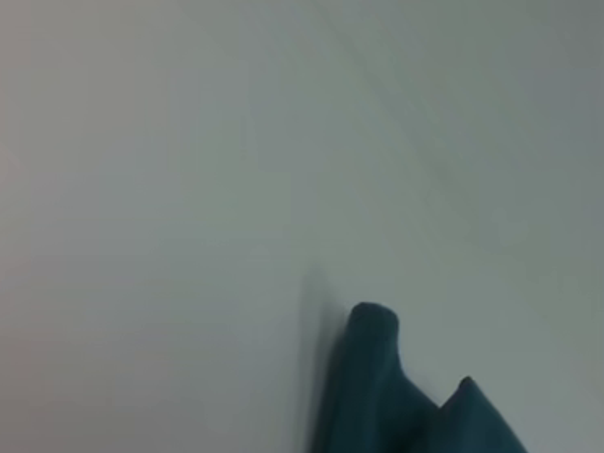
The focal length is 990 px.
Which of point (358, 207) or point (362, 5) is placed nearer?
point (358, 207)

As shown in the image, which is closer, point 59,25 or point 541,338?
point 59,25

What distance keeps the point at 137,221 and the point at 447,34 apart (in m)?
0.25

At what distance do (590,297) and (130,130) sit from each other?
0.954 ft

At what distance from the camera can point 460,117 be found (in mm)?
396

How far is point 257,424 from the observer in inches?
8.49

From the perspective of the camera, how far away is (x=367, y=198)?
301 mm

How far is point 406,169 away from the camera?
334 millimetres

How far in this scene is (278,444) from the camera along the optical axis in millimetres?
219

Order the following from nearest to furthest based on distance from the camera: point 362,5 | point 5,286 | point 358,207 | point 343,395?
point 5,286 < point 343,395 < point 358,207 < point 362,5

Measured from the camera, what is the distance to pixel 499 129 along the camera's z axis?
433mm

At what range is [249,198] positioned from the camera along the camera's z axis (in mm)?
247

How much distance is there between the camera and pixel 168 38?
0.24 m

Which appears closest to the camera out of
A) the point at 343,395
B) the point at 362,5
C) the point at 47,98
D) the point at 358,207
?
the point at 47,98

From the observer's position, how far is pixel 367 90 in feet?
1.09

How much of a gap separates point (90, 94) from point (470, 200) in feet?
0.63

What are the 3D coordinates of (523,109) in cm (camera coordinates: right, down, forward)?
(10.6, -5.6, 47.5)

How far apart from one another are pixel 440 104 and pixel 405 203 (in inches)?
3.02

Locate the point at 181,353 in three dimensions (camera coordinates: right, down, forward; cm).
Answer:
(-2.5, 2.6, 20.4)

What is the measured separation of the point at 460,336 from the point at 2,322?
0.18 m

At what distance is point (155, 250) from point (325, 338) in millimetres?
60

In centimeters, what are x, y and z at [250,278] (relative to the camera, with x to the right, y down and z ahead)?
(-1.2, 1.2, 23.4)
